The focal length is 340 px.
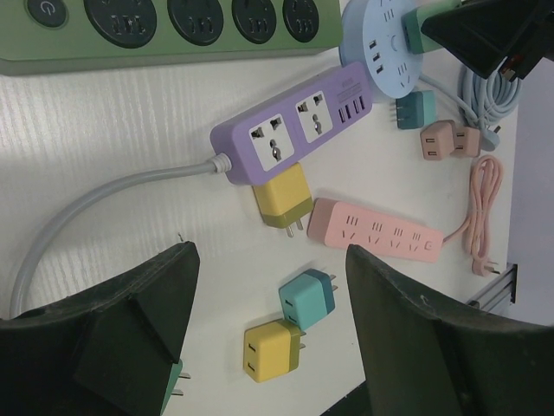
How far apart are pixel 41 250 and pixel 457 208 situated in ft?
1.788

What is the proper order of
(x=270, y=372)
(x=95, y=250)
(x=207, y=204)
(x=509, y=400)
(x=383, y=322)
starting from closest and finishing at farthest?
(x=509, y=400) < (x=383, y=322) < (x=95, y=250) < (x=207, y=204) < (x=270, y=372)

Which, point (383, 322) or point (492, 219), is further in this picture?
point (492, 219)

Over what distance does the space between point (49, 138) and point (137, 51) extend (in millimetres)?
71

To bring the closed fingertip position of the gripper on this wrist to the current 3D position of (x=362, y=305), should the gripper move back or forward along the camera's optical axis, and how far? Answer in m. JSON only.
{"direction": "back", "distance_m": 0.034}

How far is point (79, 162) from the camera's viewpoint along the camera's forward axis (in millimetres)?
203

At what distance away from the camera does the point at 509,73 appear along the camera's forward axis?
0.929 ft

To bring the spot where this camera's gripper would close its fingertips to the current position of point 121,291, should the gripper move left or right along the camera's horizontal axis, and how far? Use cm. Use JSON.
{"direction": "left", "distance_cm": 3.7}

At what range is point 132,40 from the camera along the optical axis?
0.611 ft

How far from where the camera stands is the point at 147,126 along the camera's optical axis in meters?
0.225

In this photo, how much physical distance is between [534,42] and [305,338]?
1.076 feet

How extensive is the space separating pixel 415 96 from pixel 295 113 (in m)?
0.189

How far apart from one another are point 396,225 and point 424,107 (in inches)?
5.58

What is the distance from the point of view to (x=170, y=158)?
23.8 centimetres

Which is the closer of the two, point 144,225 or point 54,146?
point 54,146

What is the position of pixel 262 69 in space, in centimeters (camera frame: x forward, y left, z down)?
(27.7, 1.5, -11.6)

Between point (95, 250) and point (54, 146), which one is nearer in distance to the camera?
point (54, 146)

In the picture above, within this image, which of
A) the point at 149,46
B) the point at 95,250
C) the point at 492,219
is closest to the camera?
the point at 149,46

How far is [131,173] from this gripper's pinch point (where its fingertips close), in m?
0.126

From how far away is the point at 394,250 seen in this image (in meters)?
0.383

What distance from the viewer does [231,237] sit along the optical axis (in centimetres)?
27.7

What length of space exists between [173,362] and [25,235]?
0.135 meters

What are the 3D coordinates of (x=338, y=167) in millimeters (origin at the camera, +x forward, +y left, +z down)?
(348, -59, -45)

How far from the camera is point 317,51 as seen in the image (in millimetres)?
289

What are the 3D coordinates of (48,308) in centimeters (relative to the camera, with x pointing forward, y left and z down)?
(7.7, 5.3, 2.2)

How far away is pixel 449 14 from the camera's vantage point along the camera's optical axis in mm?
297

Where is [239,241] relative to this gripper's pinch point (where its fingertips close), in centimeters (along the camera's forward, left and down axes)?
(13.3, 3.0, 0.9)
